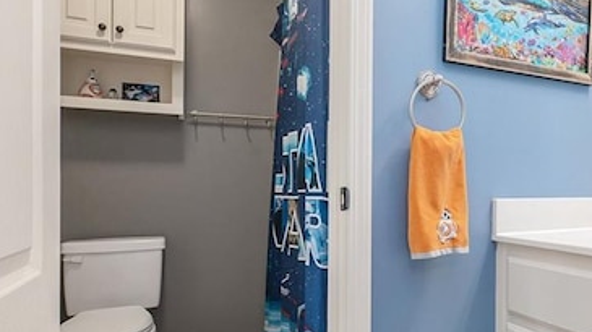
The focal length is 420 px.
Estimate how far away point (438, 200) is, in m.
1.073
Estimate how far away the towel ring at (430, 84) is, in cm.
111.6
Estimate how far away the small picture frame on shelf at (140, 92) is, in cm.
216.0
